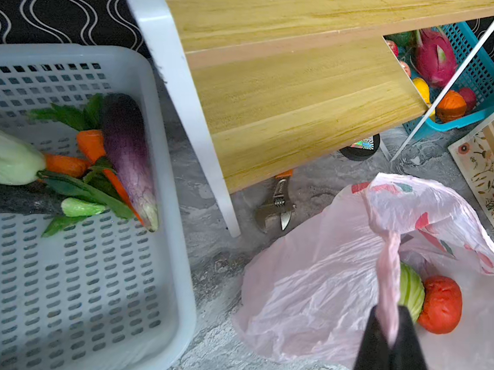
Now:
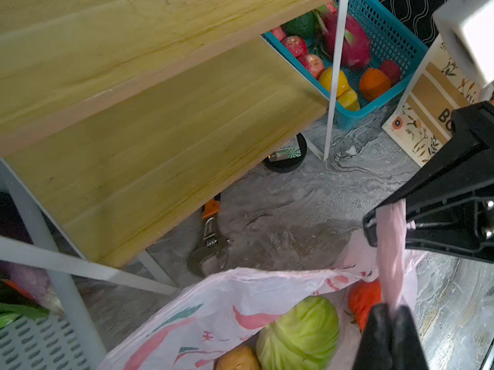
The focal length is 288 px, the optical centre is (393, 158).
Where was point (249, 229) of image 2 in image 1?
[312, 202]
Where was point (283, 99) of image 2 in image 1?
[389, 91]
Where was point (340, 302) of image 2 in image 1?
hidden
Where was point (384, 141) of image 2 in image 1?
[446, 162]
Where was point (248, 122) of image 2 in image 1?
[358, 102]
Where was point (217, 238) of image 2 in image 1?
[285, 200]
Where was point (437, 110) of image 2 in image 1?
out of view
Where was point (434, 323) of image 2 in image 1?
[462, 355]
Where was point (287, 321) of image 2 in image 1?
hidden
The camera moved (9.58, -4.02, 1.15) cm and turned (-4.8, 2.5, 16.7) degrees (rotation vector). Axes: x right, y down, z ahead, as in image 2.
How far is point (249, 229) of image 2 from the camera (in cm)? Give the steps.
Same point in image 1: (312, 202)
Lens distortion: small
With the camera's turn undone = (312, 202) rotated by (4.8, -2.5, -16.7) degrees = (312, 201)
Shift in x = 312 - 249 = 63 px
Pixels from centre = 312 - 393 = -81 px
Depth = (focal length · move right - pixels from centre · move ahead) / shift = (288 · 9.58 - (-81) · 1.15) / 63 = (2759.04 - (-93.15)) / 63 = 2852.19 / 63 = 45.3 cm
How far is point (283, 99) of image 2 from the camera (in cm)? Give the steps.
Same point in image 1: (389, 91)
Lens distortion: small
With the camera's turn undone = (389, 91) rotated by (4.8, -2.5, -16.7) degrees = (353, 71)
Shift in x = 353 - 283 = 70 px
Pixels from centre = 353 - 393 = -40 px
Depth = (focal length · move right - pixels from centre · move ahead) / shift = (288 · 9.58 - (-40) · 1.15) / 70 = (2759.04 - (-46)) / 70 = 2805.04 / 70 = 40.1 cm
